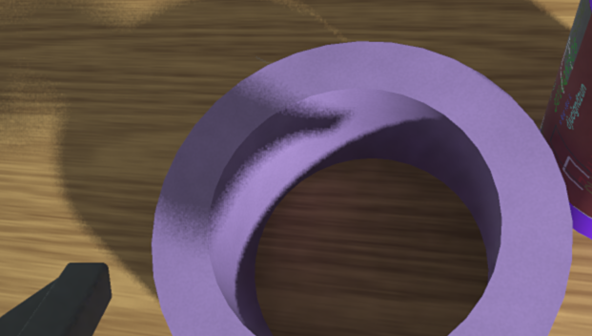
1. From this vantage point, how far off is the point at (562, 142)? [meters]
Depth: 0.167 meters.
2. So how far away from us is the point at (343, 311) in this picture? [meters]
That's 0.199 meters.
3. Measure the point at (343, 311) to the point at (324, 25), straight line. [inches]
Around 4.4 inches.
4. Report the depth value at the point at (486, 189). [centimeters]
The point at (486, 189) sits about 17.0 centimeters away.
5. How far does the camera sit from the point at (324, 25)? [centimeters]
About 24.6 centimeters.
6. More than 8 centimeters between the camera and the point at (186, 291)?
Yes
